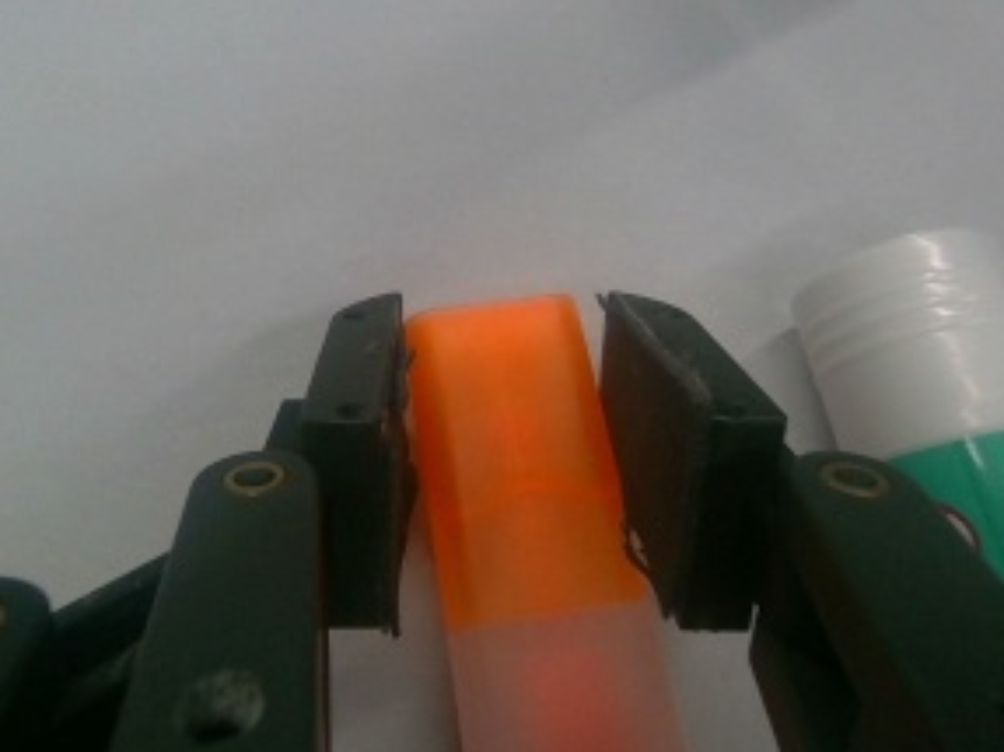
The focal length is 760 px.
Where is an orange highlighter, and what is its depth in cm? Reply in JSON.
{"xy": [564, 694], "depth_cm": 7.4}
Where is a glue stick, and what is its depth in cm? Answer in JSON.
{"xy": [939, 379], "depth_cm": 8.9}
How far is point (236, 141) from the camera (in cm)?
13.0
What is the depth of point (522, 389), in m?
0.09
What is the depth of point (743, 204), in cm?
12.4
